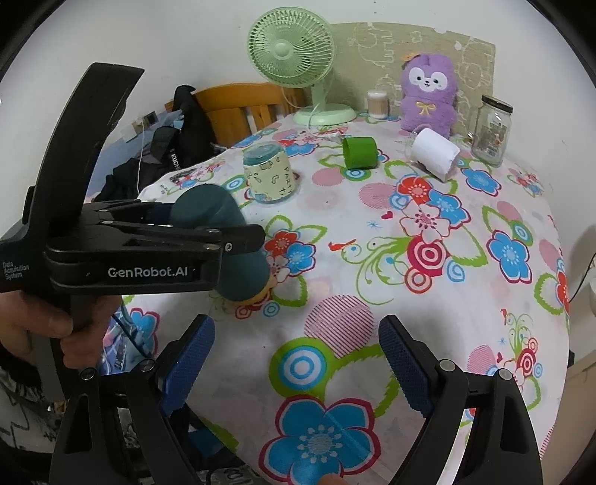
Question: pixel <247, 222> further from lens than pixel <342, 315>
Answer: Yep.

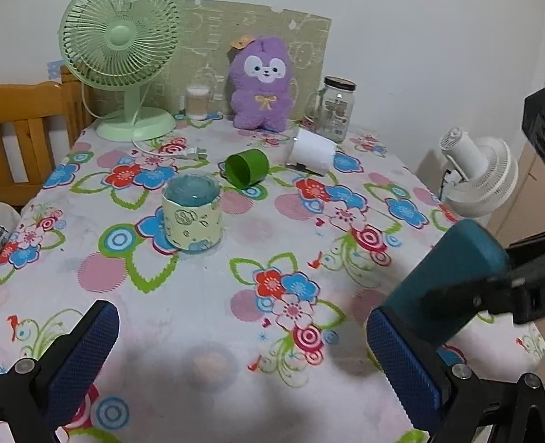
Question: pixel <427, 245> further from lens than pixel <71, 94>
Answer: Nope.

